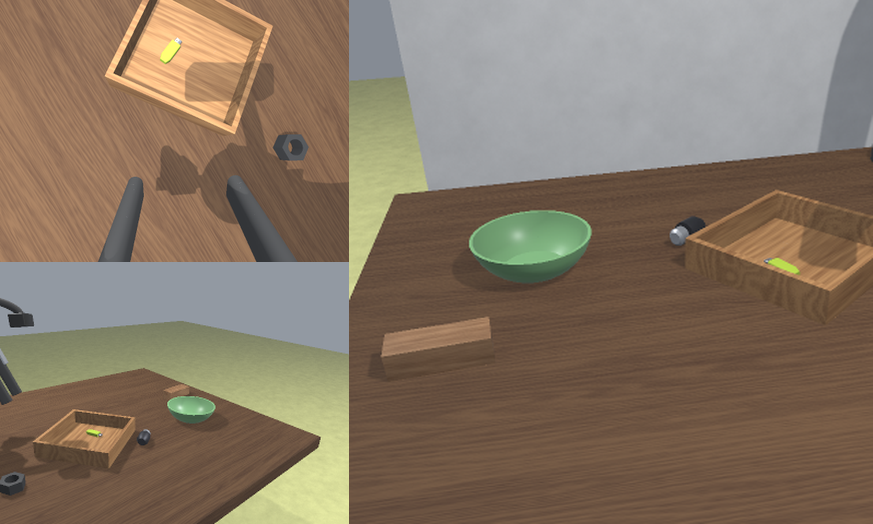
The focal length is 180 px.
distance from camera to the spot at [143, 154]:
21.0 cm
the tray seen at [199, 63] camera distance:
22.9 cm
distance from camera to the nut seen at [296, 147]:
23.5 cm
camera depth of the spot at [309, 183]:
24.0 cm
